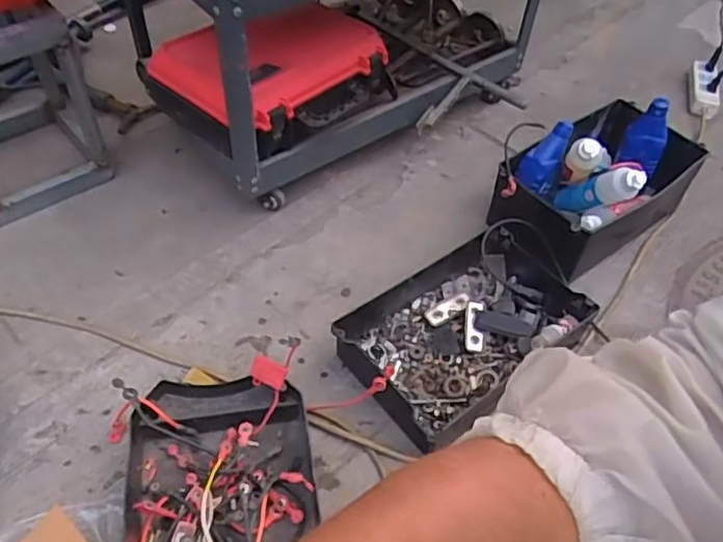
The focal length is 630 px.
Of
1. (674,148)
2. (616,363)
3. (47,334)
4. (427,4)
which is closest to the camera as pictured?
(616,363)

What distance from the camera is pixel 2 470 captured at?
82.0cm

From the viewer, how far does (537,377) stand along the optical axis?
0.282 meters

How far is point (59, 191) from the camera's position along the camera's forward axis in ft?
3.684

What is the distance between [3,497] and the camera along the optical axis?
0.796 metres

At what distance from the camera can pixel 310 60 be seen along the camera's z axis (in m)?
1.018

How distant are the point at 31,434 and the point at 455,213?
745mm

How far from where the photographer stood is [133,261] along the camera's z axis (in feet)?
3.446

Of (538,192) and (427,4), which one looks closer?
(538,192)

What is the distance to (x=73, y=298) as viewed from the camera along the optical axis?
1.001m

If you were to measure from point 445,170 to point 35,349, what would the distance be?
749 mm

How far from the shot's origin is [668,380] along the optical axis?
0.274 metres

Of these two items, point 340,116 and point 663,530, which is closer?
point 663,530

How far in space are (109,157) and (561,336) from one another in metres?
0.841

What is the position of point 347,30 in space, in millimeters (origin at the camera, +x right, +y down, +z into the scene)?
(-24, -407, 1070)

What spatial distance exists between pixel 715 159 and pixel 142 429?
3.679 feet

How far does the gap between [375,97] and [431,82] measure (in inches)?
4.81

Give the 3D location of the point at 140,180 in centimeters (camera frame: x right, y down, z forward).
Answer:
(-40.5, -16.7, 115.8)

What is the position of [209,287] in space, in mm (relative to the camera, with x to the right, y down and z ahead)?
(-247, 26, 1025)

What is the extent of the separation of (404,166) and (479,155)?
0.148 metres

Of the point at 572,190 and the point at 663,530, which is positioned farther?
the point at 572,190

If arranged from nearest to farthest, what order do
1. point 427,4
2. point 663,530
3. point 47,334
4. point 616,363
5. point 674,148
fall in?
point 663,530, point 616,363, point 47,334, point 674,148, point 427,4

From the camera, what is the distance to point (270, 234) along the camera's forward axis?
3.565 ft
